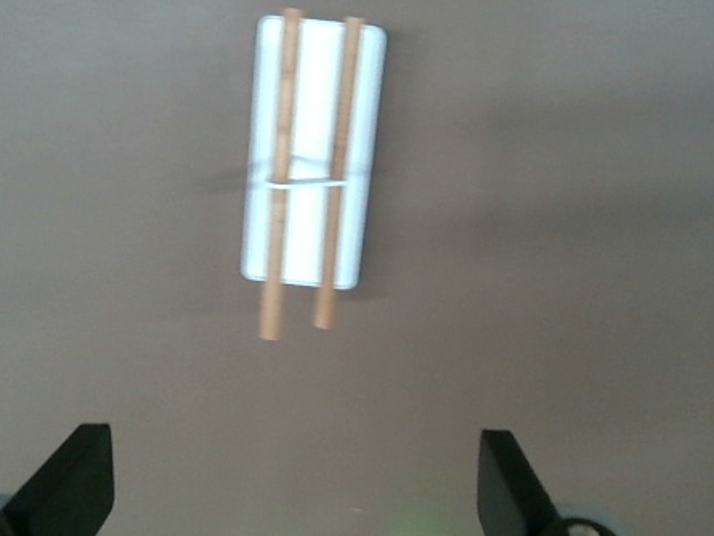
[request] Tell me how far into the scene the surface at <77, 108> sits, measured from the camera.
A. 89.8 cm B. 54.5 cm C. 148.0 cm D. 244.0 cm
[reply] B. 54.5 cm
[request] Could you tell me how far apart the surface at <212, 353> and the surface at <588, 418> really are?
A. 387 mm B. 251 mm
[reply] A. 387 mm
